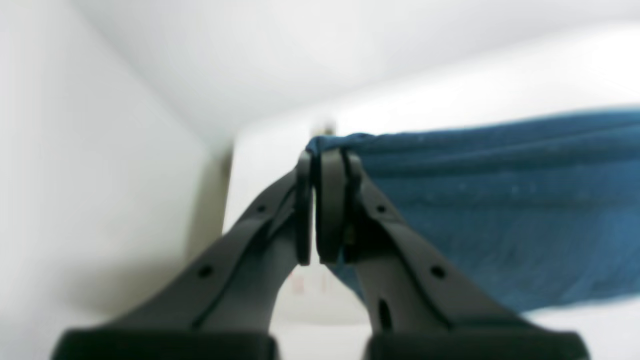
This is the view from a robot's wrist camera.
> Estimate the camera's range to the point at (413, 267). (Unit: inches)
2.5in
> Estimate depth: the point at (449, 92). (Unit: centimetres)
55.2cm
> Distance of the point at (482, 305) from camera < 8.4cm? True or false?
true
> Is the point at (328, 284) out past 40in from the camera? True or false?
false
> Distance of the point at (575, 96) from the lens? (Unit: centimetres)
45.6cm
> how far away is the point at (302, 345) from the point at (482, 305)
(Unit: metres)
0.417m
